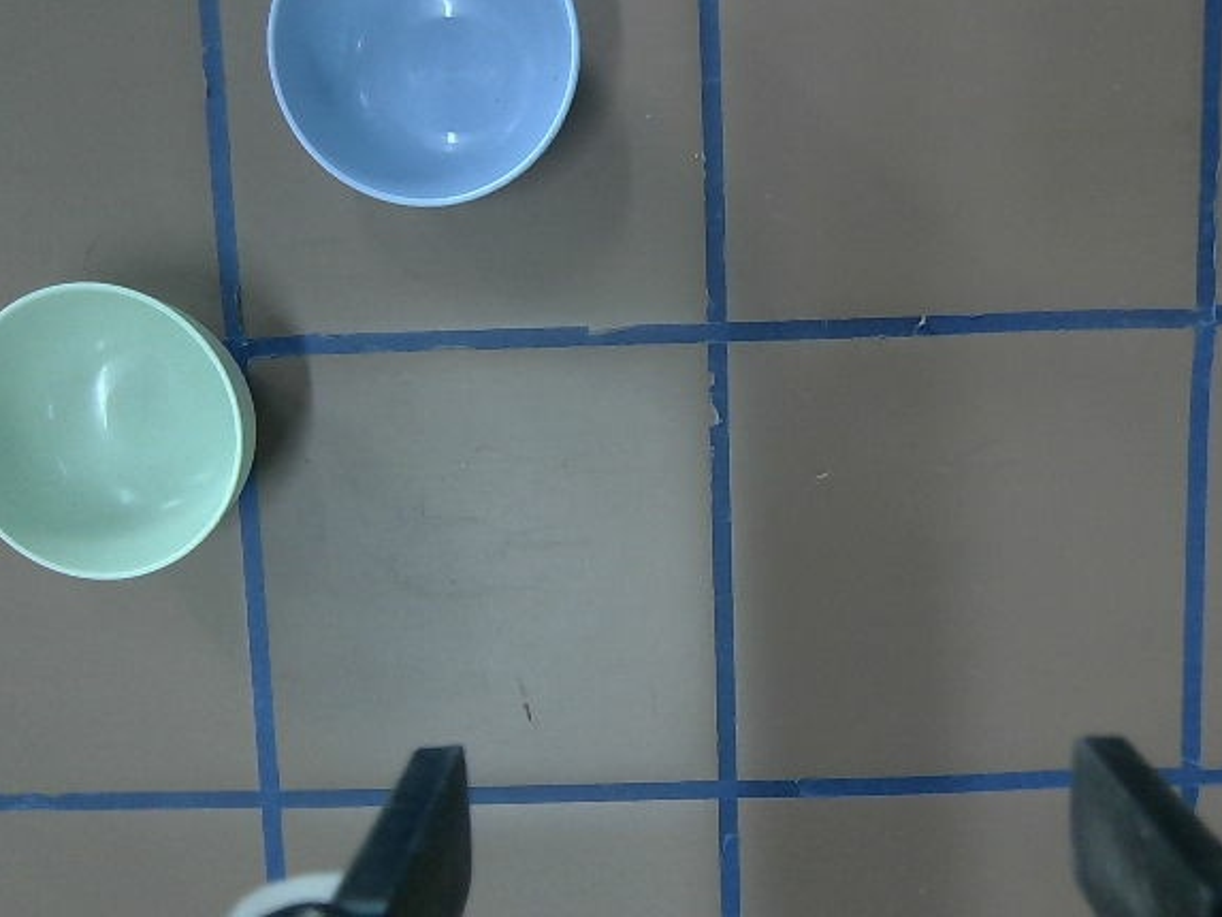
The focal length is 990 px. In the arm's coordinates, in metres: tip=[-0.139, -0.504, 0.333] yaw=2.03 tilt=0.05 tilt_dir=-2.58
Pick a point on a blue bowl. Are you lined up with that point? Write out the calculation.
Blue bowl: pixel (421, 20)
Going straight down, the gripper lands at: (720, 482)
Error right in the image ≈ -0.136 m
Error up in the image ≈ 0.223 m
Image right, in the arm's axes = (cos(yaw), sin(yaw)) = (cos(2.03), sin(2.03)) = (-0.443, 0.896)
Image up, in the arm's axes = (-sin(yaw), cos(yaw)) = (-0.896, -0.443)
Move = error right * image right + error up * image up = -0.136 * (-0.443, 0.896) + 0.223 * (-0.896, -0.443) = (-0.140, -0.221) m
New position = tip + move = (-0.139, -0.504) + (-0.140, -0.221) = (-0.279, -0.725) m
Length of the move = sqrt((-0.140)^2 + (-0.221)^2) = 0.262 m
Lined up (within 0.02 m)? 0.262 >= 0.02, so no
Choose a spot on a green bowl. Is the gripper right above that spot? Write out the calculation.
Green bowl: pixel (122, 404)
Going straight down, the gripper lands at: (720, 482)
Error right in the image ≈ -0.292 m
Error up in the image ≈ 0.045 m
Image right, in the arm's axes = (cos(yaw), sin(yaw)) = (cos(2.03), sin(2.03)) = (-0.443, 0.896)
Image up, in the arm's axes = (-sin(yaw), cos(yaw)) = (-0.896, -0.443)
Move = error right * image right + error up * image up = -0.292 * (-0.443, 0.896) + 0.045 * (-0.896, -0.443) = (0.089, -0.282) m
New position = tip + move = (-0.139, -0.504) + (0.089, -0.282) = (-0.050, -0.786) m
Length of the move = sqrt(0.089^2 + (-0.282)^2) = 0.296 m
Lined up (within 0.02 m)? 0.296 >= 0.02, so no
